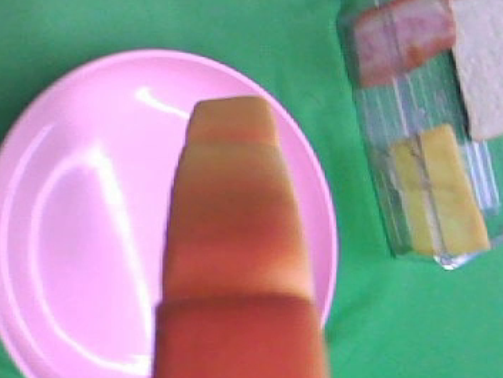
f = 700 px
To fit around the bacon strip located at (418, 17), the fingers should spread 6.2cm.
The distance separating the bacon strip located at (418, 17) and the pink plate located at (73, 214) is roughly 23.5cm.
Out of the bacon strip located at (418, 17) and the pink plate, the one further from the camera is the bacon strip.
